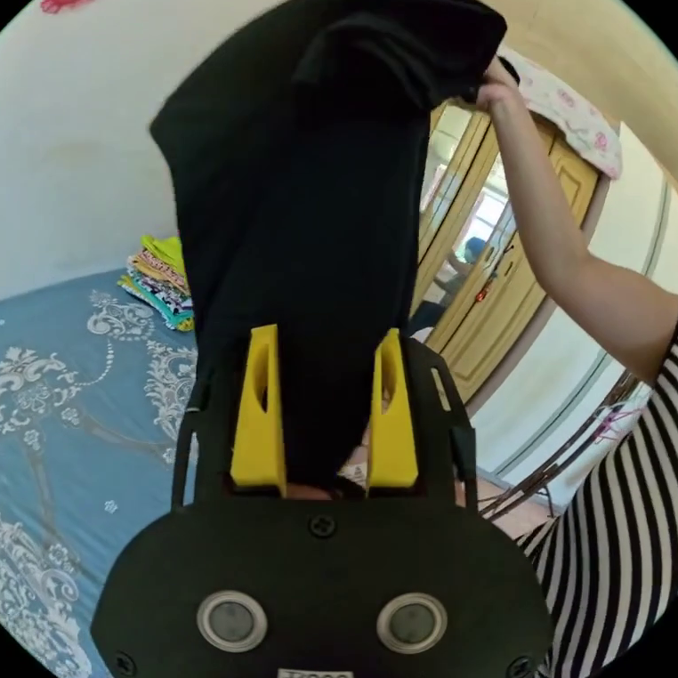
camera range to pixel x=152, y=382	54.4 centimeters
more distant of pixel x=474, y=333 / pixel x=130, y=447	Pixel x=474, y=333
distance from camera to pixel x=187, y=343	73.9 centimeters
